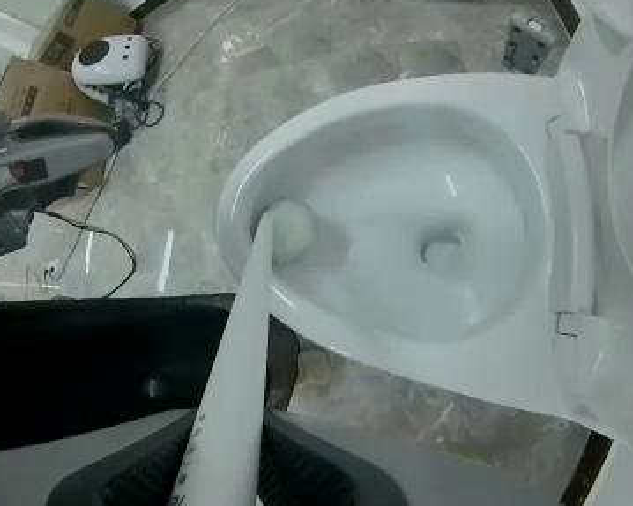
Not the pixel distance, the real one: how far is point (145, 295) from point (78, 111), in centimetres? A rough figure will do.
108 cm.
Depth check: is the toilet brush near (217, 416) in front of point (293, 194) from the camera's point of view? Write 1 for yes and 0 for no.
1
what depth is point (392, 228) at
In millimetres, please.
518 mm.
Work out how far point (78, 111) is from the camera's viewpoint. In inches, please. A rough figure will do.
38 in.
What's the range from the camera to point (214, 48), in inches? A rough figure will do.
40 in.
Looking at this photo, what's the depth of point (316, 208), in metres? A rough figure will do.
0.49 m.
